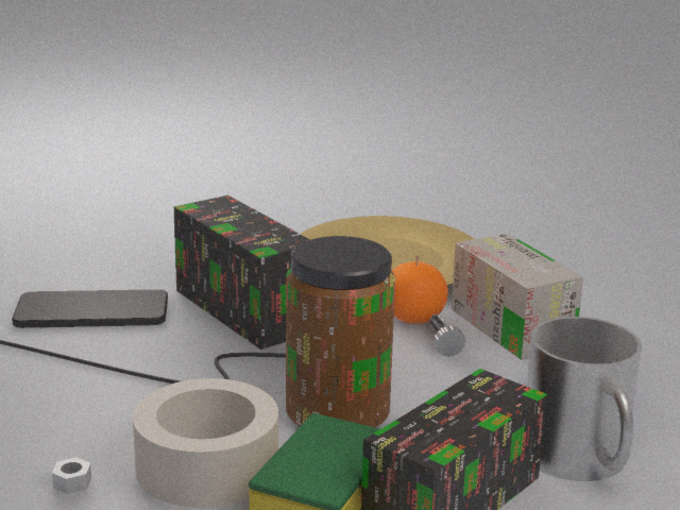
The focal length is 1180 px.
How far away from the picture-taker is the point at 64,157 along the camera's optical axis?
163.4 cm

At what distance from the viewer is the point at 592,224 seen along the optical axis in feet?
4.721

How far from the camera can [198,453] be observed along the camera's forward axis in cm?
85.8

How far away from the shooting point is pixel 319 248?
37.77 inches

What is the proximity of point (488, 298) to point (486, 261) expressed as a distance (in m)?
0.036

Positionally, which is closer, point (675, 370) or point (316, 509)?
point (316, 509)

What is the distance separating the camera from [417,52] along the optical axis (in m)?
2.287

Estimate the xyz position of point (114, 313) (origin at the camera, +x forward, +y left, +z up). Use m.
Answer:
(1.160, 0.221, -0.058)

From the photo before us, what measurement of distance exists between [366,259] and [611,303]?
15.46 inches

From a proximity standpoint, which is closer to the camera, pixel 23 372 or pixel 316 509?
pixel 316 509

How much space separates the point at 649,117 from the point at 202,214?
0.979m

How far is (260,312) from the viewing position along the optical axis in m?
1.098

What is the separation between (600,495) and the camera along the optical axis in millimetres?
899

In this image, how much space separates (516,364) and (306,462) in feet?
0.995

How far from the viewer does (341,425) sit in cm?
91.3

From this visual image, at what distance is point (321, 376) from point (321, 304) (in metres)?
0.064

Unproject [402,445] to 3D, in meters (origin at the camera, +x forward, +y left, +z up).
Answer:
(0.818, -0.043, -0.132)

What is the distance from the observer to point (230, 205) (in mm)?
1200

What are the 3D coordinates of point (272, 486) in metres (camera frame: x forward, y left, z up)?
(0.835, 0.048, -0.163)

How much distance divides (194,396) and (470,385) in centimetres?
22.0
